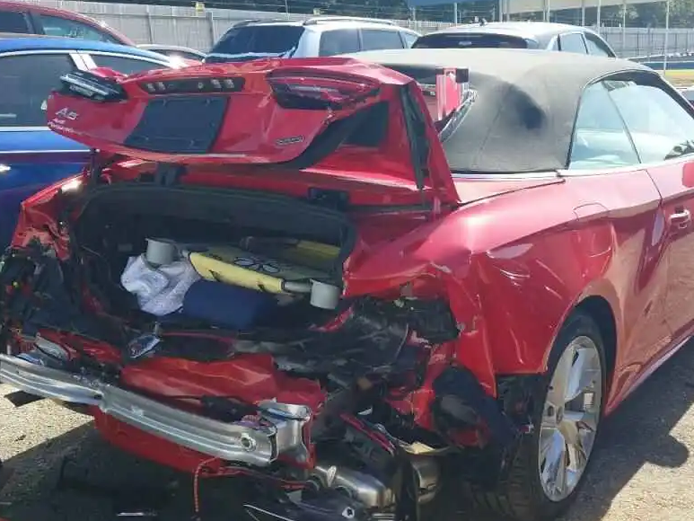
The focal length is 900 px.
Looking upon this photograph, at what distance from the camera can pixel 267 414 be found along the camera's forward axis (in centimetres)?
240

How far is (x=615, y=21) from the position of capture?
184 feet

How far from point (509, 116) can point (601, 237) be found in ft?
1.83

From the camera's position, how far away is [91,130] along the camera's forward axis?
2.96 meters

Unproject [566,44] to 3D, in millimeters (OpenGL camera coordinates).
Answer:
(2852, 2813, -11868)

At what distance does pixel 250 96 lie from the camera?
2.62 m

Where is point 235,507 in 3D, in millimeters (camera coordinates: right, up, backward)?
(-375, -832, -2994)

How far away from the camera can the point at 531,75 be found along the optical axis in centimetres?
352

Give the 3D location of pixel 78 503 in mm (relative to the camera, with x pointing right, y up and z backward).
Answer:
(-970, -878, -3202)

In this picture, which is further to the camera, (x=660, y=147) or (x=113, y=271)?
(x=660, y=147)

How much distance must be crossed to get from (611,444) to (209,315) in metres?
2.02

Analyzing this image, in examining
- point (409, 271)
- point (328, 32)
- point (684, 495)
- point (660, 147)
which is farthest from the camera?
point (328, 32)

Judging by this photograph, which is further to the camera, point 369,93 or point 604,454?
point 604,454

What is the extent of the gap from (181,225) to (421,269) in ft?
3.92

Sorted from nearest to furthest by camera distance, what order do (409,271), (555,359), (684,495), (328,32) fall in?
(409,271), (555,359), (684,495), (328,32)

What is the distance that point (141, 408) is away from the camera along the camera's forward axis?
2.60 m

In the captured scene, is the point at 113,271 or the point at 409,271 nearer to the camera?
the point at 409,271

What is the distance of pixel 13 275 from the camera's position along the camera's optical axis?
3153mm

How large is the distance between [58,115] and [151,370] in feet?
3.33

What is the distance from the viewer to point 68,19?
34.2 feet

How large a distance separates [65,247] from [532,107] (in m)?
1.77

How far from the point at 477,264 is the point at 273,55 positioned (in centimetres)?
939

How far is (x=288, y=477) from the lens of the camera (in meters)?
2.47
